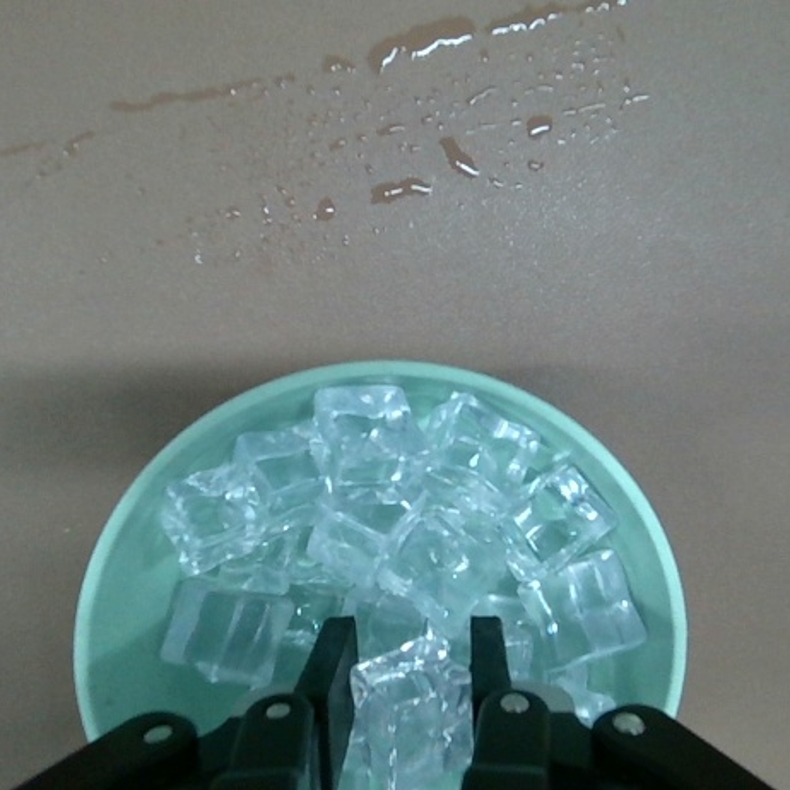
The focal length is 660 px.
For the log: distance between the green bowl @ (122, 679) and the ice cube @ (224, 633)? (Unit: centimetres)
Approximately 2.4 centimetres

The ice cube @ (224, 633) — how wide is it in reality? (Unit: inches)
Approximately 1.0 inches

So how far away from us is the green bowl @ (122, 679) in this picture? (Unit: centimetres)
Approximately 15.1 centimetres

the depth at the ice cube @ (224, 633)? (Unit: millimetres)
Approximately 164 millimetres

